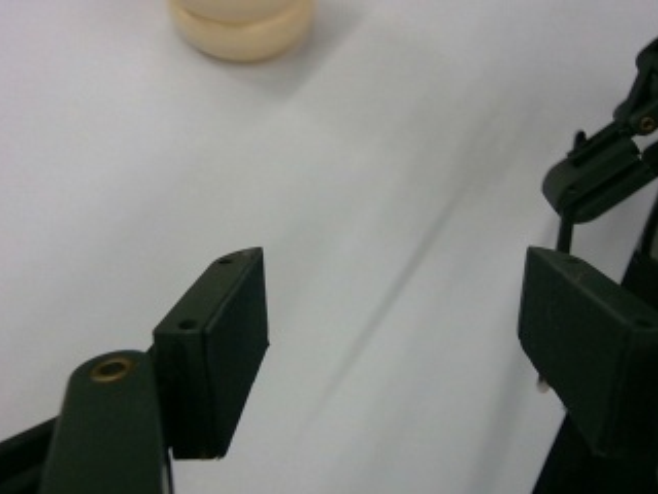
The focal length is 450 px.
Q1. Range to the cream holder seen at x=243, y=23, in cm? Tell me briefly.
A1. Its depth is about 29 centimetres.

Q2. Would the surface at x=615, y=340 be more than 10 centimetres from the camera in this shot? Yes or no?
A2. No.

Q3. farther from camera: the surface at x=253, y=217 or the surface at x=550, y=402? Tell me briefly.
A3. It would be the surface at x=253, y=217.

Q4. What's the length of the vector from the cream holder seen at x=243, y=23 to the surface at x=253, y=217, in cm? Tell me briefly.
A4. Looks like 13 centimetres.

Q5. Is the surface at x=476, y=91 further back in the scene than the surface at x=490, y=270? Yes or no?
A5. Yes.

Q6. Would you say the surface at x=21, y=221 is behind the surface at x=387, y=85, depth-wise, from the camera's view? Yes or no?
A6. No.

